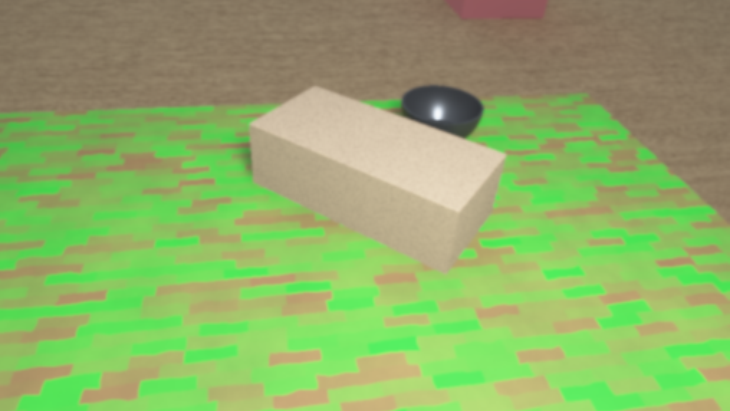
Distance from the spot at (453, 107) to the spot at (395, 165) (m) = 0.20
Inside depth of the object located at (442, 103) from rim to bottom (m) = 0.03
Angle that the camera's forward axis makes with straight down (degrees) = 51
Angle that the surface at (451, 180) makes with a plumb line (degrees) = 90
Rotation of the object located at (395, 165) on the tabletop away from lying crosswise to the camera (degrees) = 33
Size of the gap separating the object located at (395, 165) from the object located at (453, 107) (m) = 0.05
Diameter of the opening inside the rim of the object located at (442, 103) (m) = 0.08
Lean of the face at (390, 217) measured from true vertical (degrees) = 0
